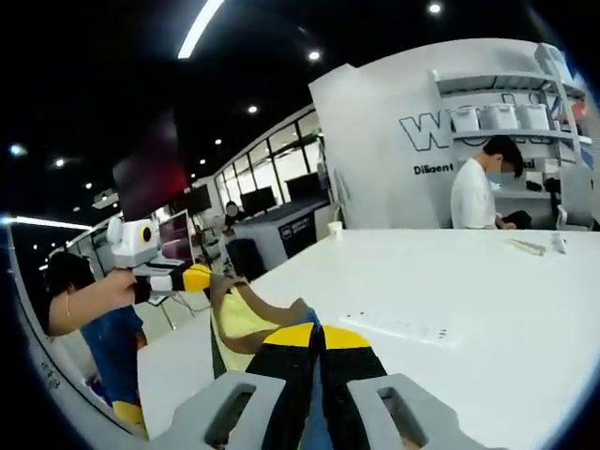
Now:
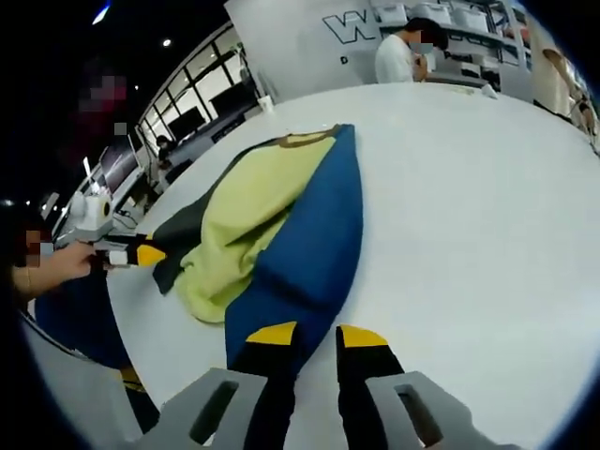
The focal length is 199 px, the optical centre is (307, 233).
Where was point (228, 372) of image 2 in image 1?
on the gripper
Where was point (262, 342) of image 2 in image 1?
on the gripper
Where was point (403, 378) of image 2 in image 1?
on the gripper
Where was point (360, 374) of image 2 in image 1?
on the gripper
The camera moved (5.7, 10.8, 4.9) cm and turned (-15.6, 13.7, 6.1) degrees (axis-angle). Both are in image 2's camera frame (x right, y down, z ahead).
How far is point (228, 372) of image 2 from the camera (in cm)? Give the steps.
Same point in image 1: it moves with the camera, so can't triangulate
Depth ≈ 5.4 cm
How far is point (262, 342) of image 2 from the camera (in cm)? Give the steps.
Same point in image 1: it moves with the camera, so can't triangulate
Depth ≈ 8.0 cm
